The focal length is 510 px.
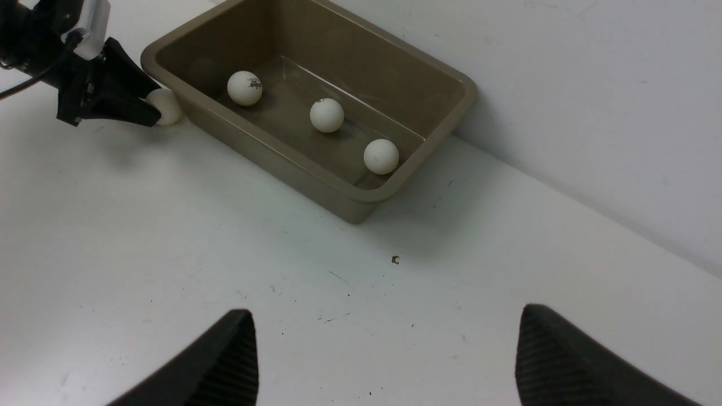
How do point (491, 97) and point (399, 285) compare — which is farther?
point (491, 97)

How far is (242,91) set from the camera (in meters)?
0.588

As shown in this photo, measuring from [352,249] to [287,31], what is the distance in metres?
0.301

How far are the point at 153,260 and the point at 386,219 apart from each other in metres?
0.239

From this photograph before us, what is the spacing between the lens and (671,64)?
464 mm

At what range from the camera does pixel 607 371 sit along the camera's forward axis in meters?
0.085

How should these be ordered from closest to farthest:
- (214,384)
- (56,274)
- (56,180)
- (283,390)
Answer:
(214,384) → (283,390) → (56,274) → (56,180)

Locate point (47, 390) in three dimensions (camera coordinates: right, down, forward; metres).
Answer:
(-0.262, 0.144, 0.412)

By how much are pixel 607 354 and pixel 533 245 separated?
19.38 inches

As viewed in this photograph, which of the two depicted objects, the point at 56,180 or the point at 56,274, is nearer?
the point at 56,274

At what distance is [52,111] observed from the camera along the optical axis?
0.597 meters

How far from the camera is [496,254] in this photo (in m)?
0.550

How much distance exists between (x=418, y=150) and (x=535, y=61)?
163 mm

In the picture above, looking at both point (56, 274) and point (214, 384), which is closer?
point (214, 384)

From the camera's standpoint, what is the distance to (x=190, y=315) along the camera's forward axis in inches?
18.32

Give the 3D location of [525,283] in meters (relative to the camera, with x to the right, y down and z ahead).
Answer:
(0.160, 0.074, 0.533)

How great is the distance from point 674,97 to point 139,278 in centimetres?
52.9

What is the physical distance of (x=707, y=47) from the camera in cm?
43.8

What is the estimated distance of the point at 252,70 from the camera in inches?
25.23

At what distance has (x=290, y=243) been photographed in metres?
0.525

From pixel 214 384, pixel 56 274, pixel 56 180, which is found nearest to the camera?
pixel 214 384

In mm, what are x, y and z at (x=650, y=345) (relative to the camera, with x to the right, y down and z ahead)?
(274, 132, 508)

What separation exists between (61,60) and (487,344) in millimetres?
469
